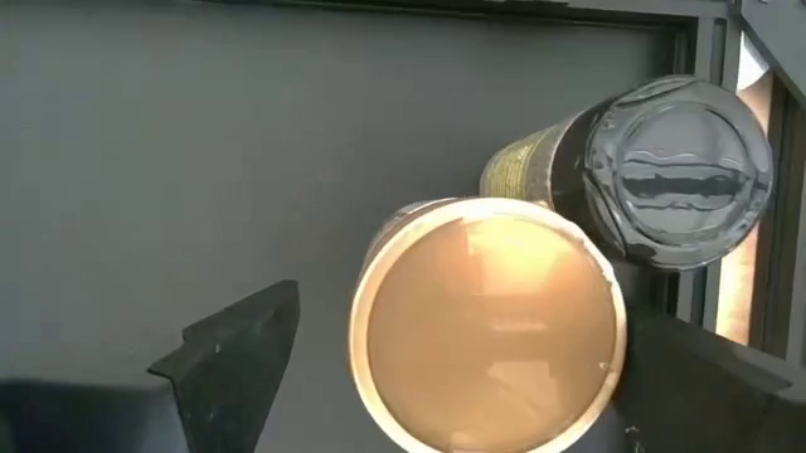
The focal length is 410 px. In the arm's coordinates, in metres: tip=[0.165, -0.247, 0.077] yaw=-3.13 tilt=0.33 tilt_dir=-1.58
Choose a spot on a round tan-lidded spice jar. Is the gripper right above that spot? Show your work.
Round tan-lidded spice jar: pixel (489, 320)
Going straight down, the gripper lands at: (443, 297)
Error right in the picture ≈ 0.006 m
Error up in the picture ≈ 0.001 m
Picture right, in the arm's axes = (cos(yaw), sin(yaw)) = (cos(-3.13), sin(-3.13)) = (-1.000, -0.012)
Picture up, in the arm's axes = (-sin(yaw), cos(yaw)) = (0.012, -1.000)
Move = error right · picture right + error up · picture up = 0.006 · (-1.000, -0.012) + 0.001 · (0.012, -1.000) = (-0.006, -0.001) m
Target = tip + move = (0.165, -0.247) + (-0.006, -0.001) = (0.159, -0.248) m
Length of the move = √((-0.006)² + (-0.001)²) = 0.006 m
Lined up (within 0.02 m)? 0.006 < 0.02, so yes
